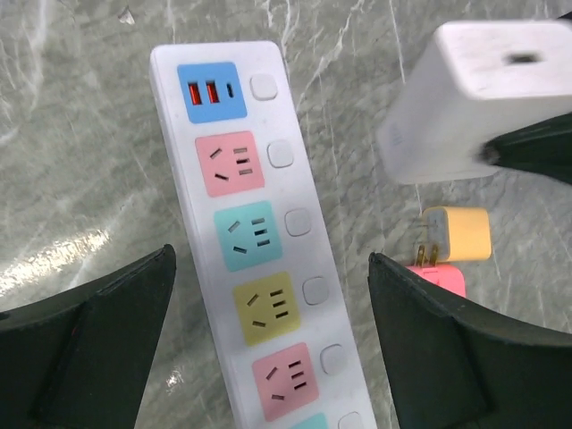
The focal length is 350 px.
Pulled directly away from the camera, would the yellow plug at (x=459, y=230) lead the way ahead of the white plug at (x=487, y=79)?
Yes

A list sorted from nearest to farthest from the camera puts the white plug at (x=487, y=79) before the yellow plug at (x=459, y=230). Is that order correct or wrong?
Correct

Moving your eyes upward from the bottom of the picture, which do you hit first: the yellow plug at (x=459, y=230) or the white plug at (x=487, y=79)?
The yellow plug

